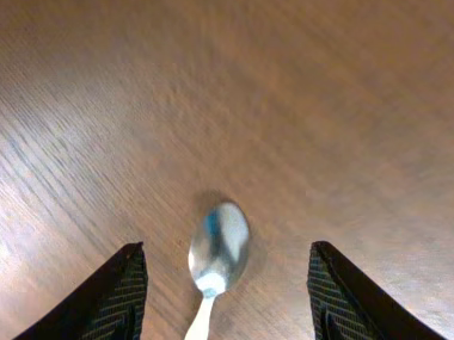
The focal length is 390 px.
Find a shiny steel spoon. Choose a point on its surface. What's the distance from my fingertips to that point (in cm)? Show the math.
Where the fingertips would meet: pixel (226, 263), depth ~ 9.5 cm
Shiny steel spoon: pixel (222, 234), depth ~ 18.8 cm
Ahead = object depth - fingertip depth = 18.8 - 9.5 = 9.3 cm
Right of the fingertips ~ -0.3 cm
Down from the fingertips ~ 1.9 cm
Total distance = sqrt(ahead**2 + right**2 + down**2) = sqrt(9.3**2 + (-0.3)**2 + 1.9**2) = 9.5 cm
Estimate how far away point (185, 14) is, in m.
0.166
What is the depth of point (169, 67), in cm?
17.5
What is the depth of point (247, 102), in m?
0.167
